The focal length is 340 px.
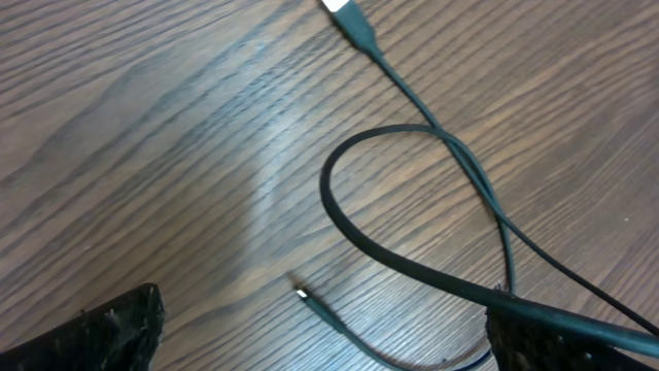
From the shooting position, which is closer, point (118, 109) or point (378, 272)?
point (118, 109)

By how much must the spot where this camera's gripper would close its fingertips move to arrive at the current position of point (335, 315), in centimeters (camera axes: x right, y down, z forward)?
(0.4, 4.4, 10.5)

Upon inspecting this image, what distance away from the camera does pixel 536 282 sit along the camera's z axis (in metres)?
0.245

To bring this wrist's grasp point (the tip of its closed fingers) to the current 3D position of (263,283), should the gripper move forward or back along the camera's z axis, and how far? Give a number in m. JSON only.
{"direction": "forward", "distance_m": 0.092}

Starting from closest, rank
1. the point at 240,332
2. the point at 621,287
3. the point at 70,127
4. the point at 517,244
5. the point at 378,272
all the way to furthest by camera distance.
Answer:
1. the point at 70,127
2. the point at 240,332
3. the point at 378,272
4. the point at 517,244
5. the point at 621,287

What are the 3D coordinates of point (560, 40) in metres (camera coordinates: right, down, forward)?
(0.168, -0.106, 0.242)

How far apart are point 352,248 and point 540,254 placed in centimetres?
13.6

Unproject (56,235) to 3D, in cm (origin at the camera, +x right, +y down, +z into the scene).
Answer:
(-13.1, 2.4, 15.8)

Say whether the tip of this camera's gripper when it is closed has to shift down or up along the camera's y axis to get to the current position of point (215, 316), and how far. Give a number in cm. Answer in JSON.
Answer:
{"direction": "down", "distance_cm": 3.7}

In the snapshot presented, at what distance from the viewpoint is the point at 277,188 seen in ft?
0.616

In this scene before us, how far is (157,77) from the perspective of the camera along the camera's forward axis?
168mm

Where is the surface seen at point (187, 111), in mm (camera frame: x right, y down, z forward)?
(-74, -38, 173)

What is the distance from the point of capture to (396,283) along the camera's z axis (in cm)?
21.2

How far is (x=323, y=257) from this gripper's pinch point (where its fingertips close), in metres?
0.102

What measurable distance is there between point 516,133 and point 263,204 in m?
0.181

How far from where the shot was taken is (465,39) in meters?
0.219

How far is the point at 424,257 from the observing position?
217mm

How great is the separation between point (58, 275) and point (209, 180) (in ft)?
0.273

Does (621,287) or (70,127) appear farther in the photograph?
(621,287)

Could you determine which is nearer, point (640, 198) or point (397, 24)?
point (397, 24)

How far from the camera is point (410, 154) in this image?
21.0cm

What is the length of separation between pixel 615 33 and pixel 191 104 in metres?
0.313

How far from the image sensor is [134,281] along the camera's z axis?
169 mm

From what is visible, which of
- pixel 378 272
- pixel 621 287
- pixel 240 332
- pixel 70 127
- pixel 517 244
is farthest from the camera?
pixel 621 287

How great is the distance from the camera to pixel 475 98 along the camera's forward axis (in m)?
0.223

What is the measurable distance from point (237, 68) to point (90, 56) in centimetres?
6.9

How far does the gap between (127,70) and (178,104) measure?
0.092ft
